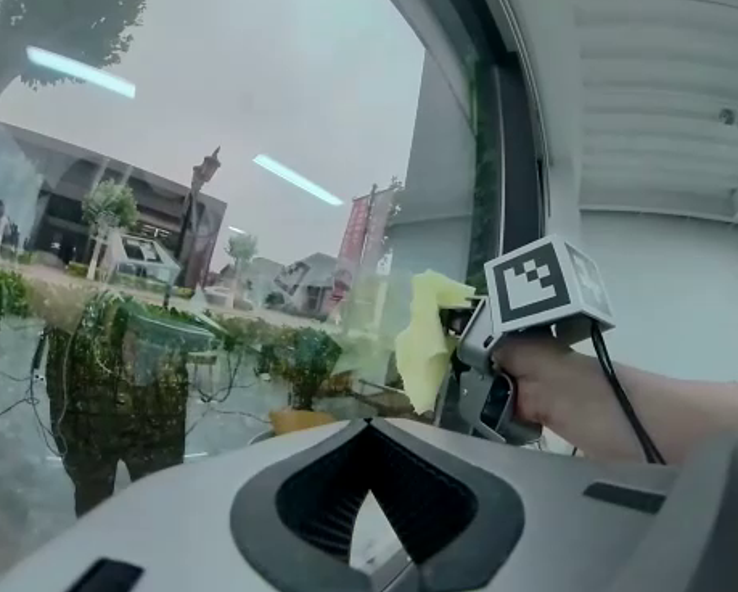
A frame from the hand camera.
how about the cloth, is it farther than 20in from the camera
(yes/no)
No.
